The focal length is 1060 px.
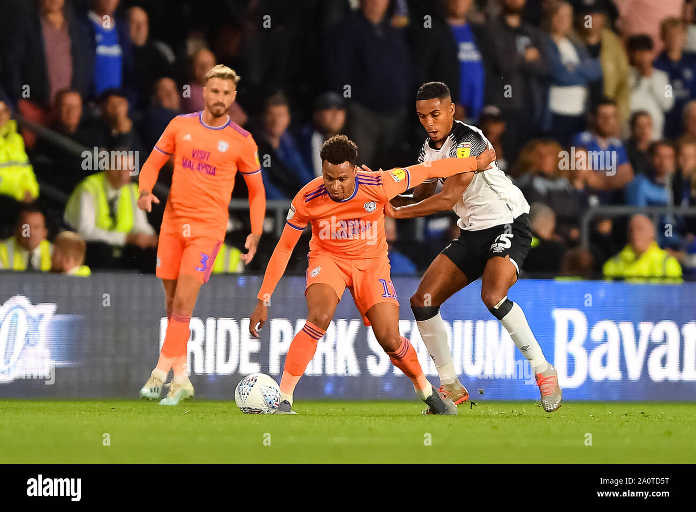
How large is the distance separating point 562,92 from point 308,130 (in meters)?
2.73

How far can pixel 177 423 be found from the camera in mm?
6273

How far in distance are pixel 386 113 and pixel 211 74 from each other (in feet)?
9.11

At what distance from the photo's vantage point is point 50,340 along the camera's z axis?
8625 millimetres

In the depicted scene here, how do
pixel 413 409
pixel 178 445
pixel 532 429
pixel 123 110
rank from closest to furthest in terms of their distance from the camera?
pixel 178 445
pixel 532 429
pixel 413 409
pixel 123 110

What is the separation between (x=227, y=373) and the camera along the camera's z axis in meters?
8.89

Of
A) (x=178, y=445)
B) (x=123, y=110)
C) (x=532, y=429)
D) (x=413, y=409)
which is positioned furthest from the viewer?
(x=123, y=110)

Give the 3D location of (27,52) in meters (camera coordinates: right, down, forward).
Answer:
(-2.99, -1.90, 9.86)

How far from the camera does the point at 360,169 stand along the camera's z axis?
7000mm

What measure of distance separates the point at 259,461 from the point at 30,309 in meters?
4.35

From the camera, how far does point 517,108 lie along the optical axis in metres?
10.7

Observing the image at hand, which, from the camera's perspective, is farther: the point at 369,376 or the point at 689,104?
the point at 689,104

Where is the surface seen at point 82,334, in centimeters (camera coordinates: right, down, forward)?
(-219, 65, 873)

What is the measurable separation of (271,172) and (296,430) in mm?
4531

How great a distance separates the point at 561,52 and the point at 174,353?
17.6 feet

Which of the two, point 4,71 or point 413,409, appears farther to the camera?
point 4,71

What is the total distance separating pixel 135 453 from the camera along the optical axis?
5.01 m

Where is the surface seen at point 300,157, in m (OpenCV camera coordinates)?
(-0.45, -0.94, 10.07)

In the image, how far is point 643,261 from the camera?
10.3 meters

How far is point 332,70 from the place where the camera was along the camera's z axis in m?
10.3

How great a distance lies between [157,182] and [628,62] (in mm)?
5101

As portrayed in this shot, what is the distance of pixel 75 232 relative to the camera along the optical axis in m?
9.29
